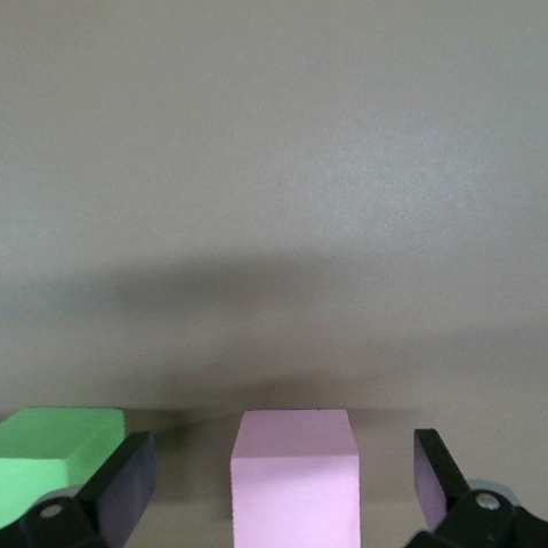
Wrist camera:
(1) Judged from the camera's view, is the sentence 'the green block located at <39, 458> is not on the gripper's right' false or true?
Solution: true
(2) A robot computes the horizontal offset from the pink block located at <295, 468> to the green block located at <39, 458> in image pixels, with x increasing rightward. Is that offset positive or negative?
Solution: negative
